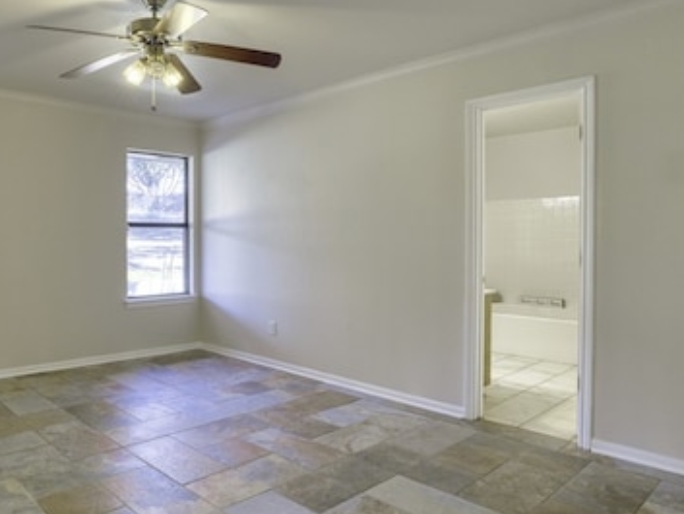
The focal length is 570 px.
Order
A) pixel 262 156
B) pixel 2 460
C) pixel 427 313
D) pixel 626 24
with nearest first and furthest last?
1. pixel 2 460
2. pixel 626 24
3. pixel 427 313
4. pixel 262 156

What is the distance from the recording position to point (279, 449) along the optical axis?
131 inches

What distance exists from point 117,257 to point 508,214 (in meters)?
4.44

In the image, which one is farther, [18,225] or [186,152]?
[186,152]

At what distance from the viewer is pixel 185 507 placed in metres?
2.57

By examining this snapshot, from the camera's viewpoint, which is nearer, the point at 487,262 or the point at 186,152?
the point at 186,152

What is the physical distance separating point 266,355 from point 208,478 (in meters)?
2.49

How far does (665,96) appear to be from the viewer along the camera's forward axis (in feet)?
11.0

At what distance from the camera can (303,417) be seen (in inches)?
154

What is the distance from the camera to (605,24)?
11.5ft

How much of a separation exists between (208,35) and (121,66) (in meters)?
0.90

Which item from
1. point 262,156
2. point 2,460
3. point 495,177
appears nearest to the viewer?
point 2,460

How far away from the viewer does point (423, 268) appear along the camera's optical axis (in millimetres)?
4270

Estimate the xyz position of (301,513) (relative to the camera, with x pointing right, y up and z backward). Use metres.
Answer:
(-0.20, -1.16, -2.61)

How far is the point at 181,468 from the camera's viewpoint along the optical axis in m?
2.98

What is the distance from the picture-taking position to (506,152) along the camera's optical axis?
697 cm

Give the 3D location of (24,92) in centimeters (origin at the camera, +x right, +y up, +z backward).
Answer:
(-269, 140, -442)

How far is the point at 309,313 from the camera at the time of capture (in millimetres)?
5012

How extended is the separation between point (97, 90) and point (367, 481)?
3.66 metres

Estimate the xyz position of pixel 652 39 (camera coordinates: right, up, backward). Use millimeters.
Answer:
(1609, 1161, -3386)

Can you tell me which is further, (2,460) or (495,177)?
(495,177)

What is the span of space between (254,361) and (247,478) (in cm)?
253

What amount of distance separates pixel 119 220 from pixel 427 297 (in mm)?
3000
